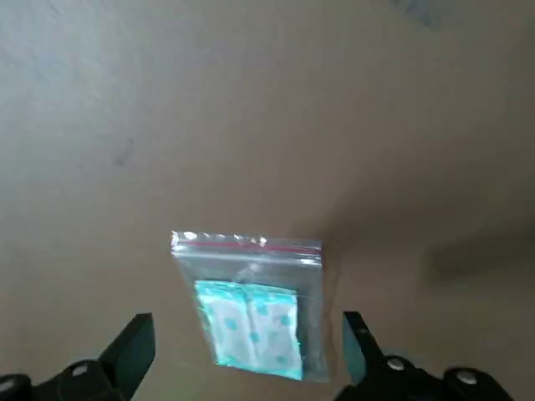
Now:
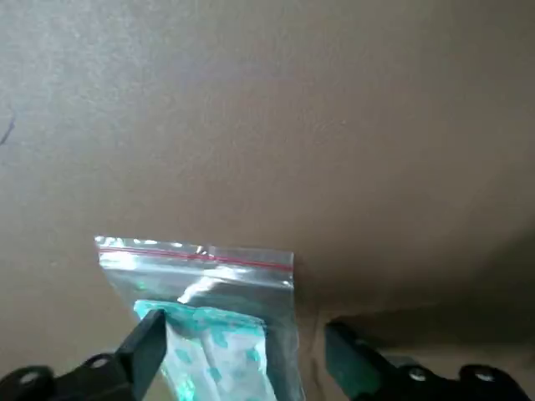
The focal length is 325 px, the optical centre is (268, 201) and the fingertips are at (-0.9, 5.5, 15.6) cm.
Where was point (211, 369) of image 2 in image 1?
[252, 333]
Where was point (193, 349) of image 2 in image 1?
[239, 317]
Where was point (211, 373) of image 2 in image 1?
[251, 337]
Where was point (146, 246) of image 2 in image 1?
[210, 239]
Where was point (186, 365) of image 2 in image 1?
[232, 331]
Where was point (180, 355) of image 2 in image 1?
[228, 323]
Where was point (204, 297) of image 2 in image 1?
[252, 276]
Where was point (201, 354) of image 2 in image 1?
[245, 321]
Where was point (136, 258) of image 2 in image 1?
[200, 249]
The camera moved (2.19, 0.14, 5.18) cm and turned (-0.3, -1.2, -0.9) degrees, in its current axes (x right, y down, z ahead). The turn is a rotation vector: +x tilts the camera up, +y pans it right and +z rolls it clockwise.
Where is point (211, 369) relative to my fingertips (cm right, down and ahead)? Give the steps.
Match in image 1: (252, 333)
Lens distortion: small
With the camera's turn undone = (252, 333) rotated by (0.3, 1.2, 0.9) degrees = (257, 331)
Disparity in x = 257 - 211 = 46 px
Pixels from centre = 257 - 268 = -11 px
Depth = (focal length * move right - pixels from centre * move ahead) / disparity = (325 * 2.19 - (-11) * 5.18) / 46 = (711.75 - (-56.98)) / 46 = 768.73 / 46 = 16.7 cm
Right of the camera = (x - centre x) * depth / focal length = (211 - 268) * 16.7 / 325 = -2.9 cm
Down from the camera = (y - centre y) * depth / focal length = (369 - 201) * 16.7 / 325 = 8.6 cm
Offset = (right, down, depth) - fingertips = (-2.9, 8.6, 16.7) - (-0.9, 5.5, 15.6) = (-2.0, 3.1, 1.1) cm
Between the fingers? no
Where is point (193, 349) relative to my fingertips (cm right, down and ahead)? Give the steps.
Match in image 1: (239, 317)
Lens distortion: small
With the camera's turn undone = (239, 317) rotated by (0.3, 1.2, 0.9) degrees = (244, 314)
Disparity in x = 244 - 193 = 51 px
Pixels from centre = 244 - 268 = -24 px
Depth = (focal length * move right - pixels from centre * move ahead) / disparity = (325 * 2.19 - (-24) * 5.18) / 51 = (711.75 - (-124.32)) / 51 = 836.07 / 51 = 16.4 cm
Right of the camera = (x - centre x) * depth / focal length = (193 - 268) * 16.4 / 325 = -3.8 cm
Down from the camera = (y - centre y) * depth / focal length = (349 - 201) * 16.4 / 325 = 7.5 cm
Offset = (right, down, depth) - fingertips = (-3.8, 7.5, 16.4) - (-0.9, 5.5, 15.6) = (-2.9, 2.0, 0.8) cm
Between the fingers? no
